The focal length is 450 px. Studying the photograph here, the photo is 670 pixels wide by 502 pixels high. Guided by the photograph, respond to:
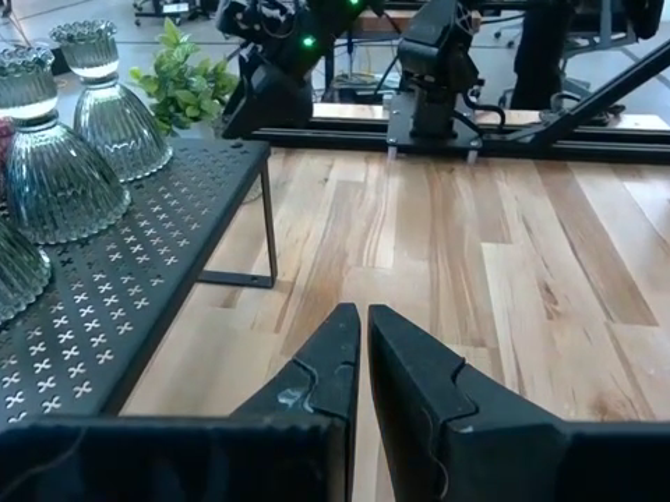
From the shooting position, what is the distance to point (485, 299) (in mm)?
409

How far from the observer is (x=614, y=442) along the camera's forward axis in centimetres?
3.5

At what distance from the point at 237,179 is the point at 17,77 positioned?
0.132 m

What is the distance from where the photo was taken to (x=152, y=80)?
532 millimetres

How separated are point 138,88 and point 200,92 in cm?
7.7

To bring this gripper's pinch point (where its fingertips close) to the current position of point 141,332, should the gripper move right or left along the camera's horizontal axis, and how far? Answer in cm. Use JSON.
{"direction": "left", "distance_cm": 9.1}

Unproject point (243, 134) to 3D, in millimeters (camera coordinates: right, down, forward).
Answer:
(-97, -123, 477)

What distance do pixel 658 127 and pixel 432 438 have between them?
30.74 inches

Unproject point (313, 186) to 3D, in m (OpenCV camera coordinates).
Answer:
(-0.028, -0.082, 0.576)

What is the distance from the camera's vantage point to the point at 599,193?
55.6 cm

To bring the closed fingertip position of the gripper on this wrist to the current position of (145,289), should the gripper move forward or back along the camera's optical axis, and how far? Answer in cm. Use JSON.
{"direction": "forward", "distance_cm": 10.7}

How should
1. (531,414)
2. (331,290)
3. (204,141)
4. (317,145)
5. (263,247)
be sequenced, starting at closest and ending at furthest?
(531,414), (204,141), (331,290), (263,247), (317,145)

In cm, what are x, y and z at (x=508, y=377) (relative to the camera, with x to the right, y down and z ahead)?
(13.0, 9.4, 33.9)

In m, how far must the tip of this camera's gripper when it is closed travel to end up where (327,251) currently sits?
0.358

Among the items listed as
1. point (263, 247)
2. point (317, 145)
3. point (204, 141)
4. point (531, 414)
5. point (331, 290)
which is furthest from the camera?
point (317, 145)

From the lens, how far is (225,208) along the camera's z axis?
27.7 cm

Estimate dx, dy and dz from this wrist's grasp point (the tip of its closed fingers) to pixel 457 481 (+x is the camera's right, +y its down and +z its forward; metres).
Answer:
(0.008, 0.007, -0.056)

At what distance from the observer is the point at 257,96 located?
44.3 cm

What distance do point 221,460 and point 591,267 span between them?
0.483m

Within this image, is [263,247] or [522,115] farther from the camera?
[522,115]

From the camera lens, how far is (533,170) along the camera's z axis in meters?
0.601

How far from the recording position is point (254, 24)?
0.435 meters

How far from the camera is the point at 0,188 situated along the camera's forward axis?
0.894 ft

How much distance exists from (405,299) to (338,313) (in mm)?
317

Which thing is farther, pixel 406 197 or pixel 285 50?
pixel 406 197

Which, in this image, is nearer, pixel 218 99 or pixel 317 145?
pixel 218 99

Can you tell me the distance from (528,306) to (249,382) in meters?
0.249
